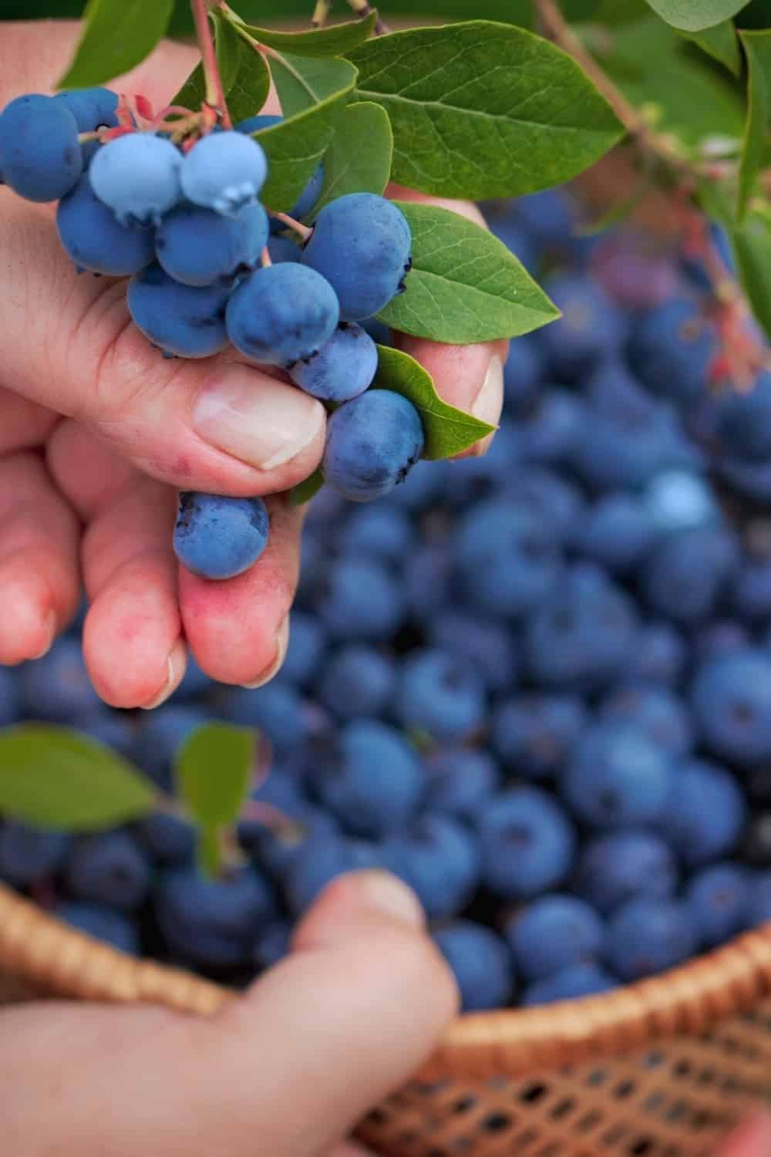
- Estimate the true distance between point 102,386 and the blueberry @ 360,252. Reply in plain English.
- That's roughly 0.048 metres.
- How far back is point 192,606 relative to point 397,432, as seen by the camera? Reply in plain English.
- Just about 0.037 metres.
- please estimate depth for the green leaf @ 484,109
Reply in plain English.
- I'd say 0.239 metres.
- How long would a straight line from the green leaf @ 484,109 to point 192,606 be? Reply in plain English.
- They're about 0.082 metres apart.
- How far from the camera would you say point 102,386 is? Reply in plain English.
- Around 0.246 metres.
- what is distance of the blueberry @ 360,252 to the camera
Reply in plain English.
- It's about 0.217 metres away.
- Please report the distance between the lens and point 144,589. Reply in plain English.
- Close to 0.276 metres.
